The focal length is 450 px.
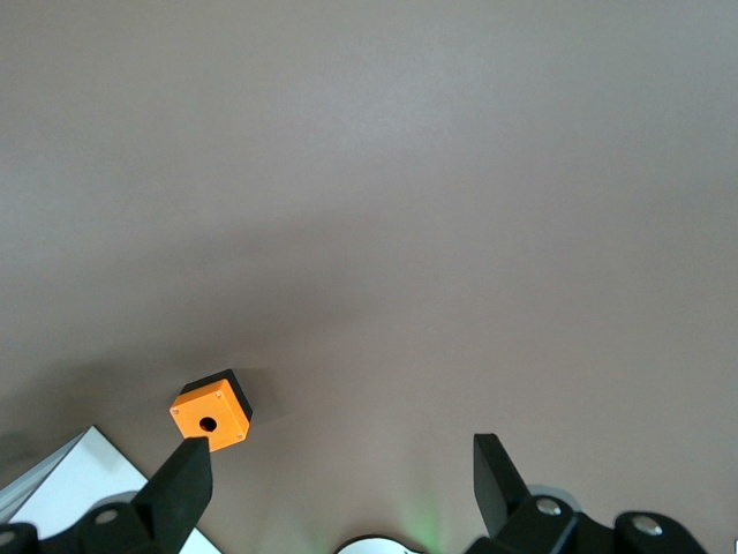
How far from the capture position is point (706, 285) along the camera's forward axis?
2.127 ft

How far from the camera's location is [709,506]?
75.7 cm

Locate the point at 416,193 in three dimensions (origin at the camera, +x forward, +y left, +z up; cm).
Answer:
(57.8, -5.8, 11.1)

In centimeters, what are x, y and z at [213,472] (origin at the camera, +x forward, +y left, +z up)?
(65.8, 23.4, -28.8)

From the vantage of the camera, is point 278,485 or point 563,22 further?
point 278,485

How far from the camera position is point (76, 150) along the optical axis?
530 millimetres

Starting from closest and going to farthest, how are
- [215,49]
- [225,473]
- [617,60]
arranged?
[215,49]
[617,60]
[225,473]

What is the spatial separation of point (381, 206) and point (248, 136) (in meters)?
0.184

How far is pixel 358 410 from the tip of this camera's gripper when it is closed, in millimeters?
506

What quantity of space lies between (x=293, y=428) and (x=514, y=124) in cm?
51.8

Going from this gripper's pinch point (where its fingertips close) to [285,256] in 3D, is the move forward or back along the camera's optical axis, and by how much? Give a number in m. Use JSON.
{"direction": "forward", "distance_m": 0.421}

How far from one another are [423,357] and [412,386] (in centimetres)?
4.8

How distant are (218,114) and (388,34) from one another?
0.224 meters

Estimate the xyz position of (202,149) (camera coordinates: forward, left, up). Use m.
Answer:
(0.542, 0.207, 0.158)

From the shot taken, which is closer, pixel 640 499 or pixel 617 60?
pixel 617 60

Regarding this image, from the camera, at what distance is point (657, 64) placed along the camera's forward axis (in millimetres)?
562

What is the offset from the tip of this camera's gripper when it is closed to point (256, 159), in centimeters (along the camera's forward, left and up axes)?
(38.7, 13.1, 20.7)

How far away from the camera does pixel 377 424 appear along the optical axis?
0.661m

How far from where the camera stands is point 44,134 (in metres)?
0.523

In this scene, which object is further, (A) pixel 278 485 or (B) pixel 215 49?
(A) pixel 278 485

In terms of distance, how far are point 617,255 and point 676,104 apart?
20.7cm

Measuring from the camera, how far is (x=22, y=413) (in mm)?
607

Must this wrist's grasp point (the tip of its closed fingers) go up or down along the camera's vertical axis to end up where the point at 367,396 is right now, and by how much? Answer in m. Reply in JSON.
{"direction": "down", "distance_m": 0.111}

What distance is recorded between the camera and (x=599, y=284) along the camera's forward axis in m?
0.633

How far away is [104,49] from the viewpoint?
505 mm

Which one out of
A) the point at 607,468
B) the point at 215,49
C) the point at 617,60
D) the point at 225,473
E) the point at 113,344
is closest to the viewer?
the point at 215,49

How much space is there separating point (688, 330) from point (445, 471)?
0.426m
